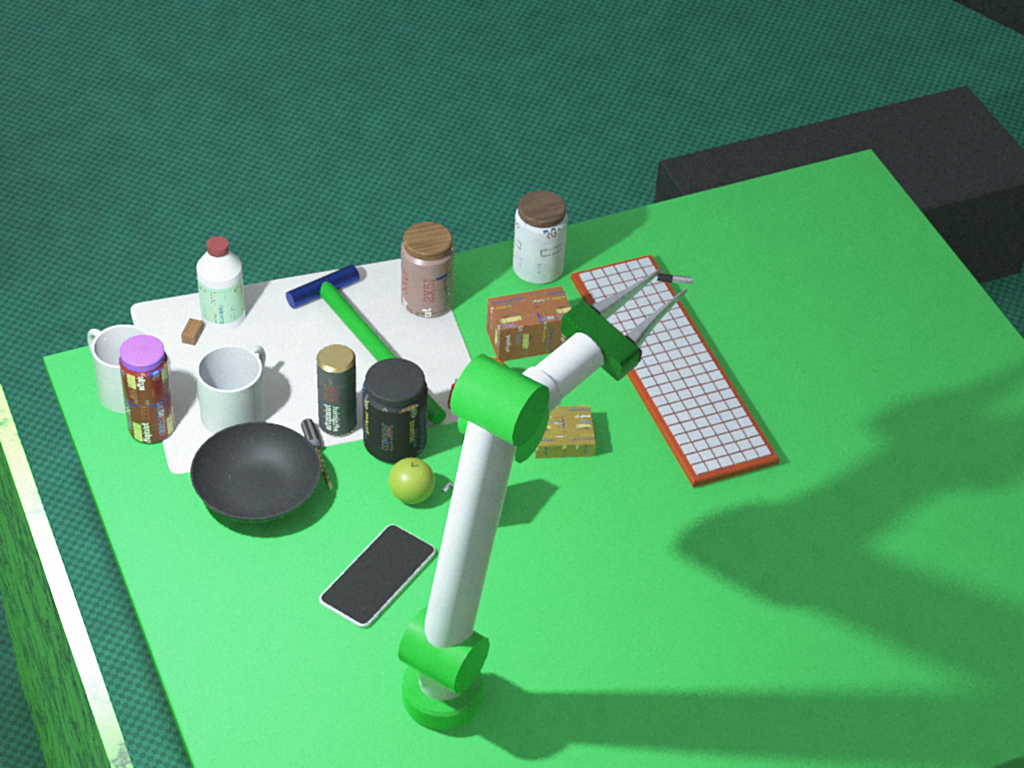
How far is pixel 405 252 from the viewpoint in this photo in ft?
9.967

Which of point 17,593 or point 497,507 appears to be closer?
point 497,507

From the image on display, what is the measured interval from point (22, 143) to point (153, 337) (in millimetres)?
1722

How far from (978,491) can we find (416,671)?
32.77 inches

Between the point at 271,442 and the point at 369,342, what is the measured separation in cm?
23.0

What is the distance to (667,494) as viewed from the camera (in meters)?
2.895

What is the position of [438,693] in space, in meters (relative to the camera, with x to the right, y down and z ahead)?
(-0.089, 0.374, 2.594)

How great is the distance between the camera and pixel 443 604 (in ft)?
8.231

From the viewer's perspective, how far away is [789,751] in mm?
2616

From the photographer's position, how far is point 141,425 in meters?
2.886

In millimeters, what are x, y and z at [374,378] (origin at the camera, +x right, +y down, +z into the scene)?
(-182, -7, 2844)

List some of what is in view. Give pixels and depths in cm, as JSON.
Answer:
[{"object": "jar", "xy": [540, 237], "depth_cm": 309.5}, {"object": "bowl", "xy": [255, 471], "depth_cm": 288.4}]

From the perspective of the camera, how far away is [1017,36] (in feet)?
15.791

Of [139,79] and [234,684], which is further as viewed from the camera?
[139,79]

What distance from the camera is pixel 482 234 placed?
428.5cm

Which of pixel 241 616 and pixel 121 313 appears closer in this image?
pixel 241 616

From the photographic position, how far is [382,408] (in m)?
2.831

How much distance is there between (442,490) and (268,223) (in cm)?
152.8
